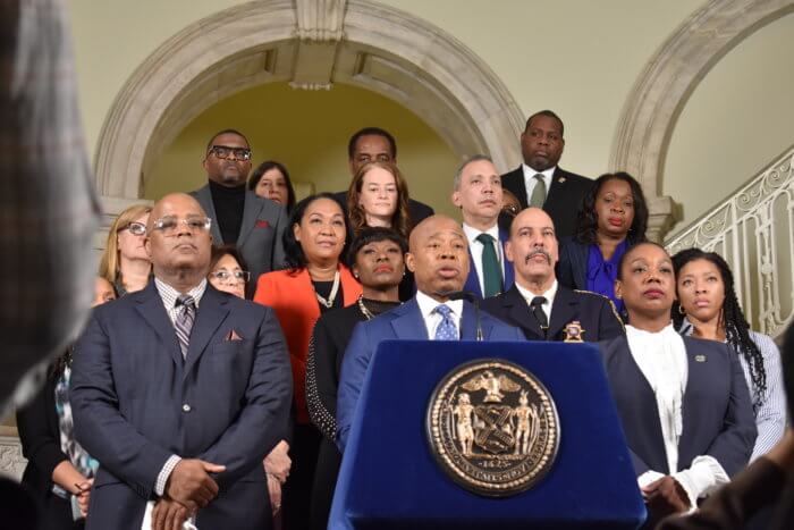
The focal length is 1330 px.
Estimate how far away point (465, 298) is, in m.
3.178
